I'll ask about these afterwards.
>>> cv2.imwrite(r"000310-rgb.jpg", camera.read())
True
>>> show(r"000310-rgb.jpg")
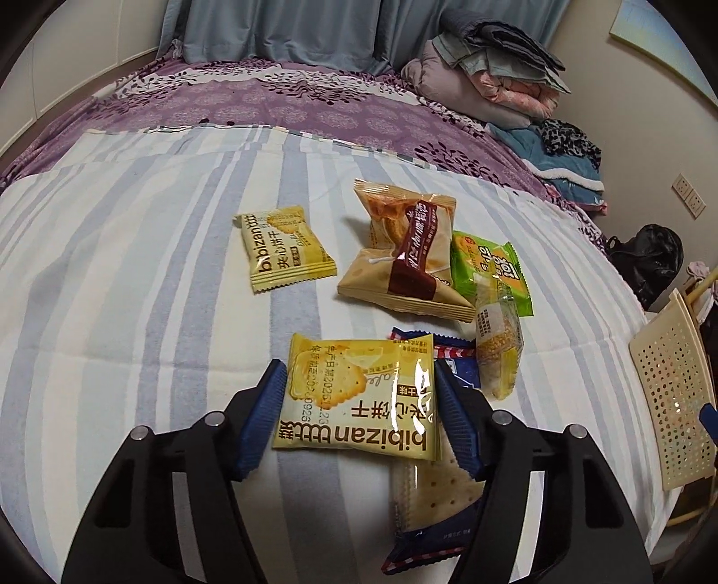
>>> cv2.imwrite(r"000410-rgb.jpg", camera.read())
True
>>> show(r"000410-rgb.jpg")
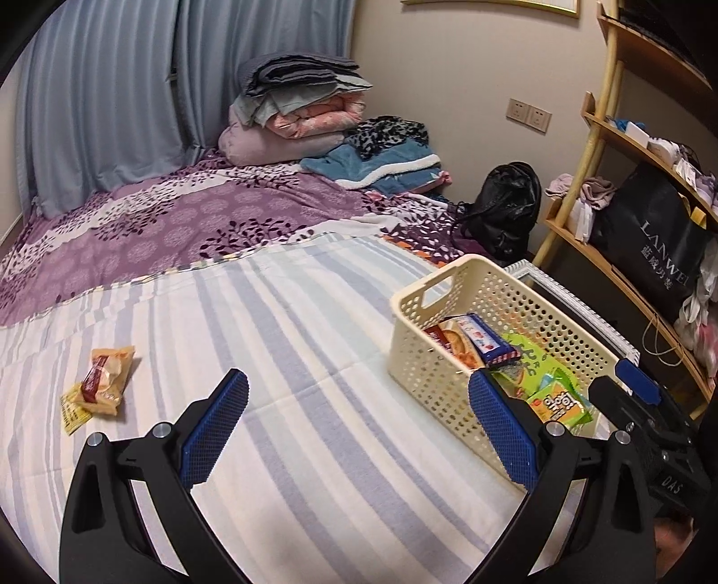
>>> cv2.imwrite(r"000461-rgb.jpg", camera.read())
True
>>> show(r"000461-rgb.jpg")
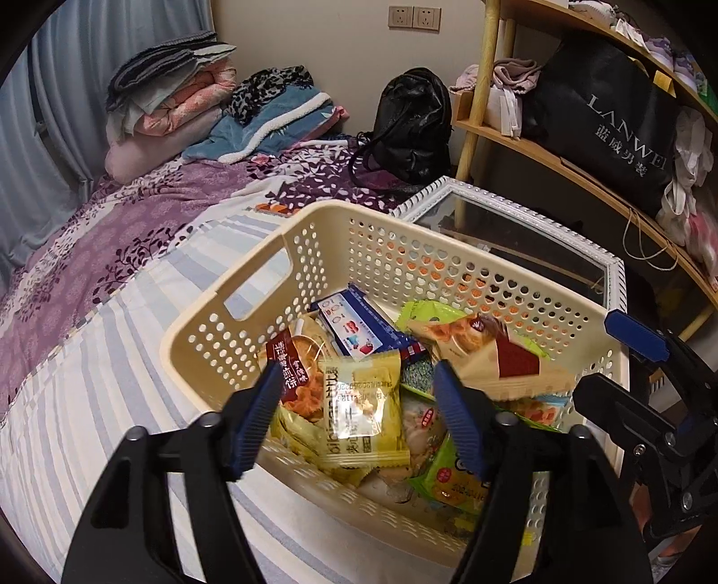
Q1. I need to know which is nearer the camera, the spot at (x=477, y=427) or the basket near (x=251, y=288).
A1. The spot at (x=477, y=427).

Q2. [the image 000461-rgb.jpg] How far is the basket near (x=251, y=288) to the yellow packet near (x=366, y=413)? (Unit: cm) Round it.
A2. 22 centimetres.

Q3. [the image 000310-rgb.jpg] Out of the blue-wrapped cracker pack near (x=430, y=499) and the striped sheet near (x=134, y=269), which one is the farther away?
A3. The striped sheet.

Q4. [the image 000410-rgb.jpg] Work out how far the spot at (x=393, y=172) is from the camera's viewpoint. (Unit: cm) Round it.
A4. 101 centimetres.

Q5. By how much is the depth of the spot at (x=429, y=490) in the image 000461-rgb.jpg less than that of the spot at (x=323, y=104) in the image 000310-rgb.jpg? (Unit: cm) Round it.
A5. 45 centimetres.

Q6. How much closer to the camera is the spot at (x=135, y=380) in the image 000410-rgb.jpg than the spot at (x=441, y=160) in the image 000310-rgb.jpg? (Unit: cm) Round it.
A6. 30 centimetres.

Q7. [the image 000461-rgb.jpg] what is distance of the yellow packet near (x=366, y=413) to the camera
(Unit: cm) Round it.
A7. 15 centimetres.

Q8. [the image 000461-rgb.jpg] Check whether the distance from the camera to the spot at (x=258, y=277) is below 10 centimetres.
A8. No.

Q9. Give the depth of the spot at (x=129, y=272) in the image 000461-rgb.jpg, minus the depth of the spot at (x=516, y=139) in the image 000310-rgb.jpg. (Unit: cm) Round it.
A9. -45 centimetres.

